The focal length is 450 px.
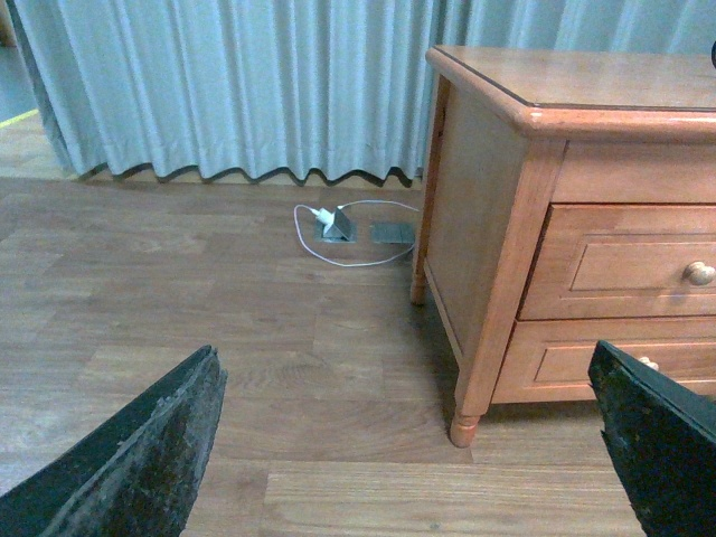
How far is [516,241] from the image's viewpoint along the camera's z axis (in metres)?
0.45

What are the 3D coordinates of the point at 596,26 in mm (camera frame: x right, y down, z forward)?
(627, -651, 1158)

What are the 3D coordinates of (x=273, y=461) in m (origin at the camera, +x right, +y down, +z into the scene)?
(-0.125, 0.277, 0.662)

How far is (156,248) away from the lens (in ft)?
3.73

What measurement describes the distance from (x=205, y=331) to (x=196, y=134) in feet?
2.44

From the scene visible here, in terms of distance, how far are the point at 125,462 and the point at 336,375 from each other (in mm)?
766

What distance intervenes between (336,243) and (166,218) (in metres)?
0.50

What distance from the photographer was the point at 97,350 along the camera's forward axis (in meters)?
0.84

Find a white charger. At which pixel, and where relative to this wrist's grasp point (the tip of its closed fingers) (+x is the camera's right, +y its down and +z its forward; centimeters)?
[322, 215], offset (-10.7, -18.9, 115.4)

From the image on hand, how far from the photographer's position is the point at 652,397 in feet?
0.27

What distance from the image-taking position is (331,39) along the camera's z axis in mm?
1241

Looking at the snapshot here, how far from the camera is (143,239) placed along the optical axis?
1.17 m

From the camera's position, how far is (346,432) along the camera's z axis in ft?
2.33

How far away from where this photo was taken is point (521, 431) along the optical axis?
72.1 centimetres

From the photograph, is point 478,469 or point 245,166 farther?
point 245,166

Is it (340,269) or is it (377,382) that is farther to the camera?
(340,269)

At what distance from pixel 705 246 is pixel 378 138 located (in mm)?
1054

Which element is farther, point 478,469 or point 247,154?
point 247,154
